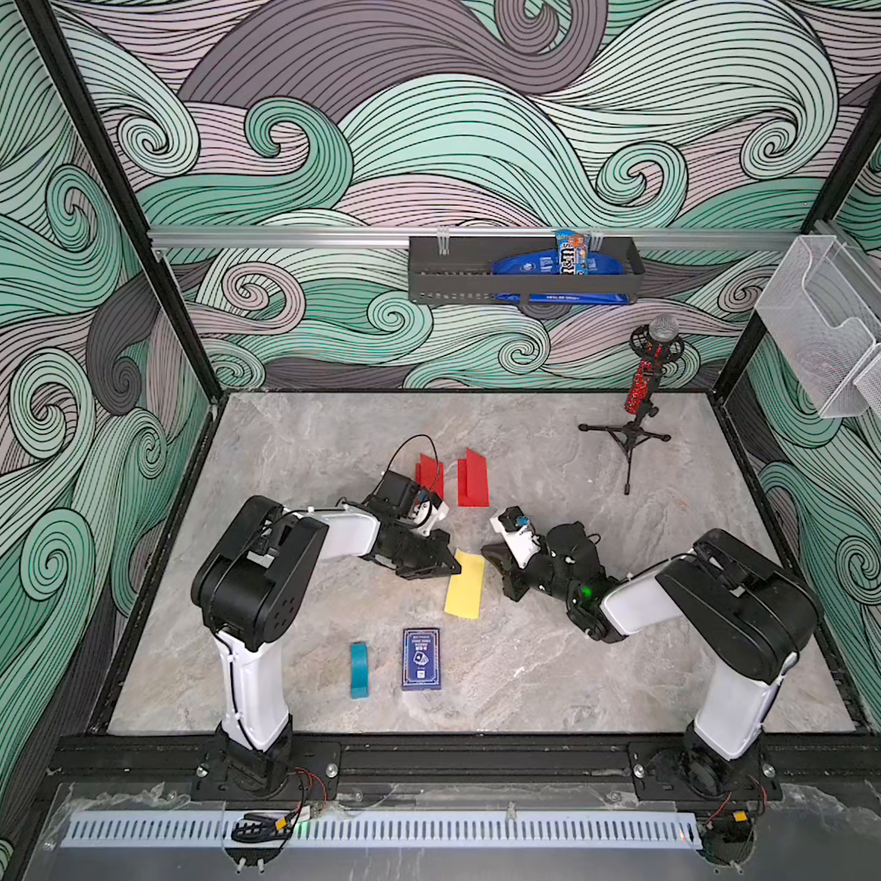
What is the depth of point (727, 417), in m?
1.259
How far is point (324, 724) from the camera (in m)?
0.790
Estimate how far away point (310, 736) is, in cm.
79.0
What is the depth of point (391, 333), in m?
1.161
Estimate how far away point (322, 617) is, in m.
0.898
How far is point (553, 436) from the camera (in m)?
1.158
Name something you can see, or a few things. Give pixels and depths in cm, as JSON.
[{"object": "black microphone tripod stand", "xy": [629, 435], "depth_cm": 107.7}, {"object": "black front base frame", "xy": [143, 763], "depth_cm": 76.7}, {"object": "blue card box", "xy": [421, 648], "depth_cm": 84.6}, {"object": "red black microphone", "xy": [658, 342], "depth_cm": 97.5}, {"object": "teal small block", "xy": [358, 652], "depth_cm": 85.0}, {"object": "blue snack packet", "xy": [572, 254], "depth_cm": 91.7}]
